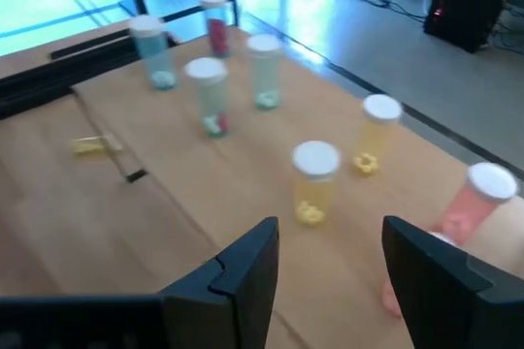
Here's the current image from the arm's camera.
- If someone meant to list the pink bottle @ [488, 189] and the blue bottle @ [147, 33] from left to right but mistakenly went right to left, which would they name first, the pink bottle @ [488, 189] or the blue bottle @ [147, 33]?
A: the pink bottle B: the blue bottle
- A
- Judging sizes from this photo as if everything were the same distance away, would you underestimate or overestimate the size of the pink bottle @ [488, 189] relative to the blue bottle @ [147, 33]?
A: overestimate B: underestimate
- A
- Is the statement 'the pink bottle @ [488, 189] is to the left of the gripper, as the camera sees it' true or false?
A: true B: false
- B
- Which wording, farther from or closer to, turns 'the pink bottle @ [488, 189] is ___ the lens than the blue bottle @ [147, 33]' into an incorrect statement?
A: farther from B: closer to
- A
